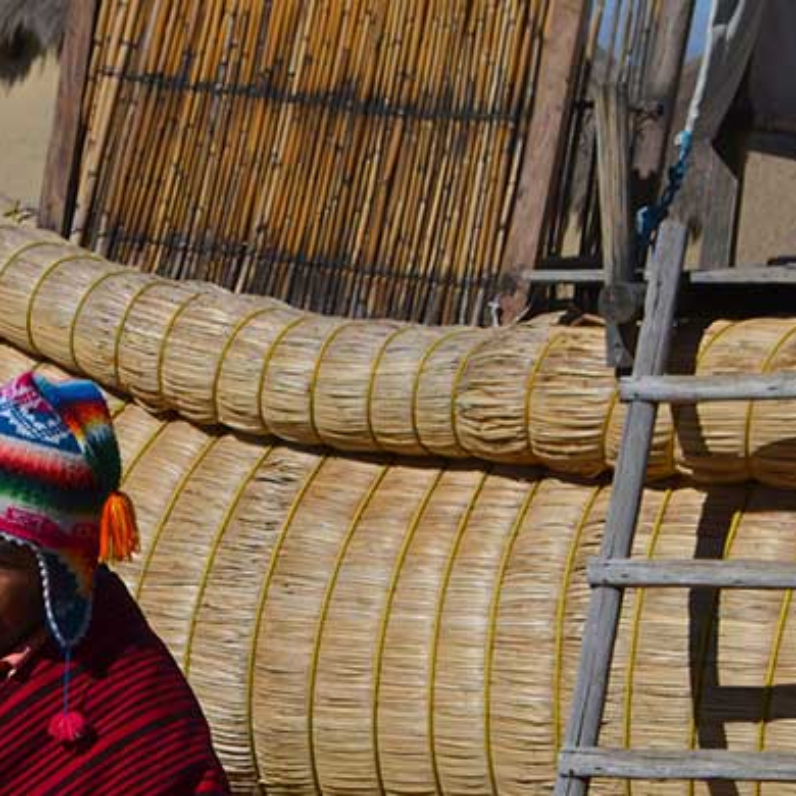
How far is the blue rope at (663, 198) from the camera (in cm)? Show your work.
Edge pixels: (692, 138), (635, 245)
Real span: about 21.1 cm
Span in the image = sqrt((692 - 635)^2 + (245 - 138)^2) = 121 px
Focal length: about 2330 px
Distance = focal length * real span / span in the image = 2330 * 21.1 / 121 = 406.3 cm
